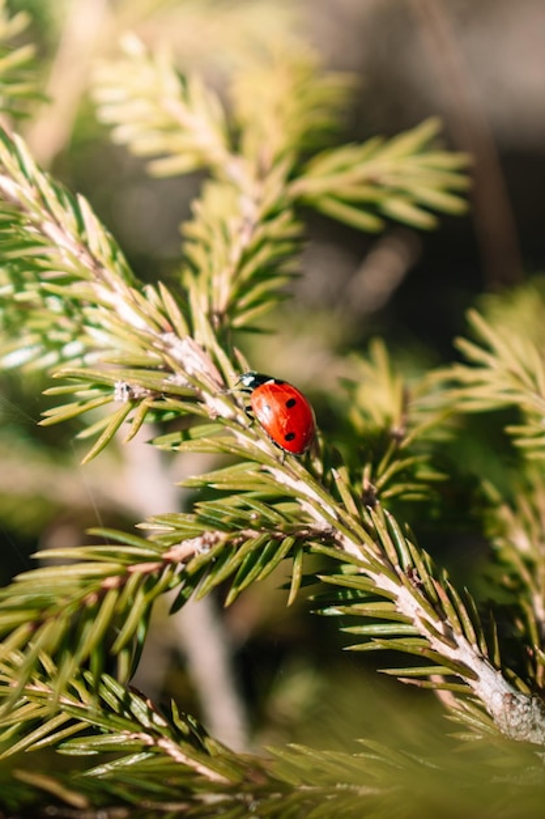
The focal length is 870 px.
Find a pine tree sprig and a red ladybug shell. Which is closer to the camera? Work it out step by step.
Pine tree sprig: at (386, 181), depth ≈ 8.9 cm
Red ladybug shell: at (281, 411), depth ≈ 6.3 cm
Depths: 6.3 < 8.9
Closer: red ladybug shell
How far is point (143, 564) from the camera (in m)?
0.06
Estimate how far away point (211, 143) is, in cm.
8.8
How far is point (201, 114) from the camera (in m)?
0.09
